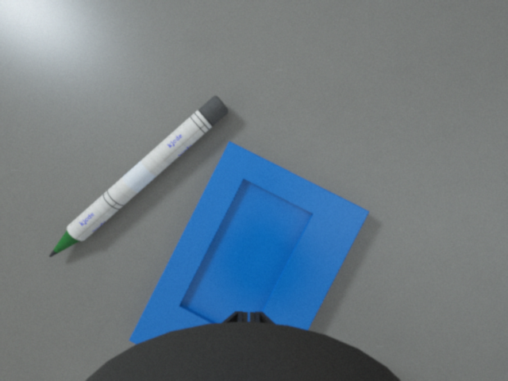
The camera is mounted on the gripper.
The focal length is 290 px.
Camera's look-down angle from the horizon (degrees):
88°
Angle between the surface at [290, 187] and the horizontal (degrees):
0°
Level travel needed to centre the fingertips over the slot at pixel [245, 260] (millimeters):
12 mm
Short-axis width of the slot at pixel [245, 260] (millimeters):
44 mm
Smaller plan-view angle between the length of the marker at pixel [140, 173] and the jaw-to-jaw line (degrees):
43°
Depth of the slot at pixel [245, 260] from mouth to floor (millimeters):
4 mm
